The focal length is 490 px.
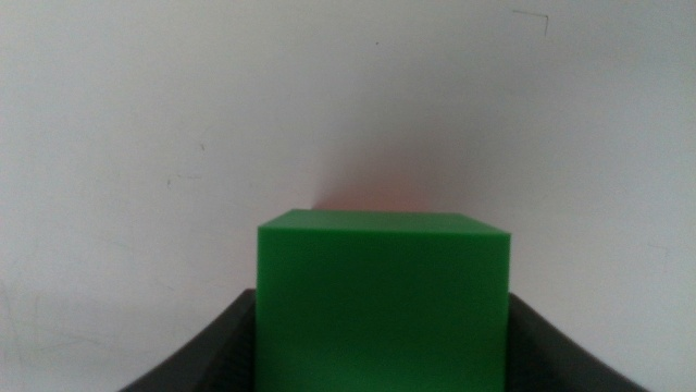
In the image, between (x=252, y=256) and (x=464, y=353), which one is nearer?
(x=464, y=353)

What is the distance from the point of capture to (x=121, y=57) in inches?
7.60

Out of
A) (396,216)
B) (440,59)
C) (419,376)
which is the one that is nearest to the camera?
(419,376)

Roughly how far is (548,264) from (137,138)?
0.17 meters

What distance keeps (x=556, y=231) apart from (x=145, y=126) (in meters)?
0.17

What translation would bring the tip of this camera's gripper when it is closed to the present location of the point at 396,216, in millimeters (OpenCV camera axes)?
(10, -24, 46)

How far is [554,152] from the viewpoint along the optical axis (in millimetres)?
194

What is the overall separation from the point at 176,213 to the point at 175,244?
0.01 meters

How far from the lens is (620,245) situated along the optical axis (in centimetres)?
19.6

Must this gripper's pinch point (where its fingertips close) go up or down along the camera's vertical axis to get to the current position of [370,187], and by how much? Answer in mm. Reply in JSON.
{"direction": "up", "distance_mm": 34}

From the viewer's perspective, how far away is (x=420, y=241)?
0.350ft

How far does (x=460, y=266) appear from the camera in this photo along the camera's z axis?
0.348 feet

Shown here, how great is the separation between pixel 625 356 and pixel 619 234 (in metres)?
0.05

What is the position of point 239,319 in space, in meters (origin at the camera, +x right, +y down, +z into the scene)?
(-0.022, 0.025, 0.099)

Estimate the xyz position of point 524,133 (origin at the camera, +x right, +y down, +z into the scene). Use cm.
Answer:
(6.9, -2.4, 19.4)

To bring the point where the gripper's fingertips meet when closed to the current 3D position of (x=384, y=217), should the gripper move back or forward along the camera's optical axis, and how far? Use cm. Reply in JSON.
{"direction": "forward", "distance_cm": 3.7}

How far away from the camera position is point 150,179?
19.7 centimetres

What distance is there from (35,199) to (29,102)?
0.04 m

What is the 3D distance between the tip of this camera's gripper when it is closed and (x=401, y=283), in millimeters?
19

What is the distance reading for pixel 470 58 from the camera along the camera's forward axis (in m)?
0.19

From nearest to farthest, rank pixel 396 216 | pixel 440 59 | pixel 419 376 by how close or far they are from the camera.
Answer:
pixel 419 376 < pixel 396 216 < pixel 440 59

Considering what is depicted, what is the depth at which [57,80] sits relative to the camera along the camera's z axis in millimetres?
194

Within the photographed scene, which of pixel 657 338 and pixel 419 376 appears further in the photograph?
pixel 657 338

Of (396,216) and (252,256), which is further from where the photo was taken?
(252,256)

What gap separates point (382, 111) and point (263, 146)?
49 millimetres

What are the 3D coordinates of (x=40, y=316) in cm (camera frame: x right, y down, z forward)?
(-12.6, 5.0, 20.3)

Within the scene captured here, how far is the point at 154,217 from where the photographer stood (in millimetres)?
198
